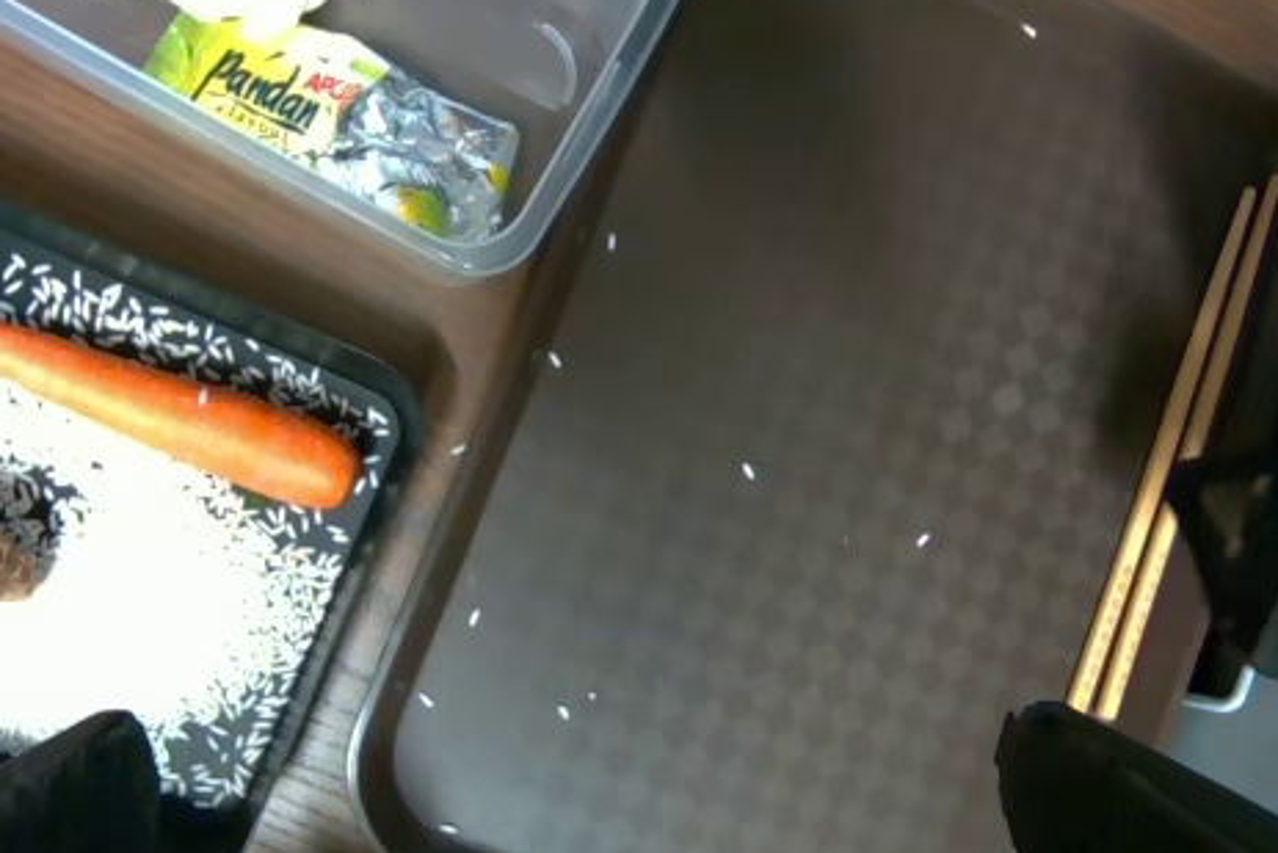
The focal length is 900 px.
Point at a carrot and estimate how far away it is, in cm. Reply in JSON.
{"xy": [216, 426], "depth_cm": 29.7}
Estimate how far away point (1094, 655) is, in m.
0.363
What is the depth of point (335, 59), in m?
0.310
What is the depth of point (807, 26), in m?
0.352
